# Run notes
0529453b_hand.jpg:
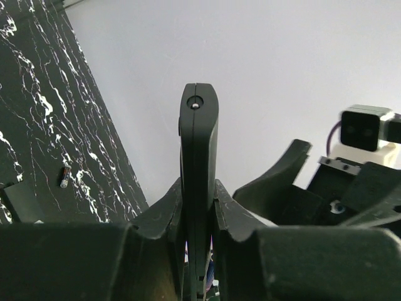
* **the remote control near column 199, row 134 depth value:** 8 centimetres.
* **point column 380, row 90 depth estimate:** 72 centimetres.
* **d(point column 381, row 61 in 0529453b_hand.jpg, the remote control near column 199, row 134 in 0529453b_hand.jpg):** 86 centimetres.
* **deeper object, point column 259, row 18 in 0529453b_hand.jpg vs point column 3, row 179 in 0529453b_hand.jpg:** Point column 259, row 18 in 0529453b_hand.jpg.
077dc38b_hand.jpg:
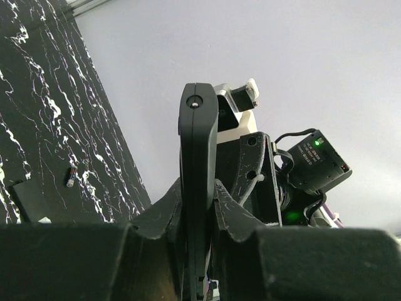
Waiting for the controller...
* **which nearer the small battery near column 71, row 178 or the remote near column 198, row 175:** The remote.
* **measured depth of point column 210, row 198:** 10 centimetres.
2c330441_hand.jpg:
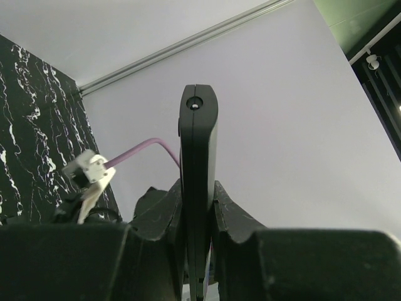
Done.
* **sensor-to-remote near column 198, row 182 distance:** 9 centimetres.
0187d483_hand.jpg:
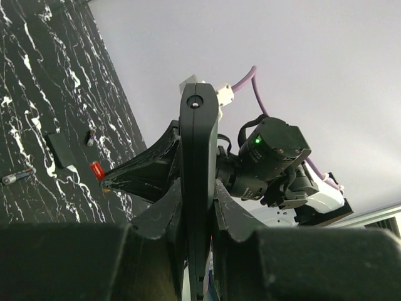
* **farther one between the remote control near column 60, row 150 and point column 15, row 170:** The remote control near column 60, row 150.
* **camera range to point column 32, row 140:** 35 centimetres.
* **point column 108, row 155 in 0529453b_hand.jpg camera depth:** 60 centimetres.
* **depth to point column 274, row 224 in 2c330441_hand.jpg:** 83 centimetres.
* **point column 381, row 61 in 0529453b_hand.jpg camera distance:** 71 centimetres.
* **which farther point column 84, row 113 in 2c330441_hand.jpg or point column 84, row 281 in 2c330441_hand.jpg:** Point column 84, row 113 in 2c330441_hand.jpg.
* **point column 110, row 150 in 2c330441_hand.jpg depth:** 93 centimetres.
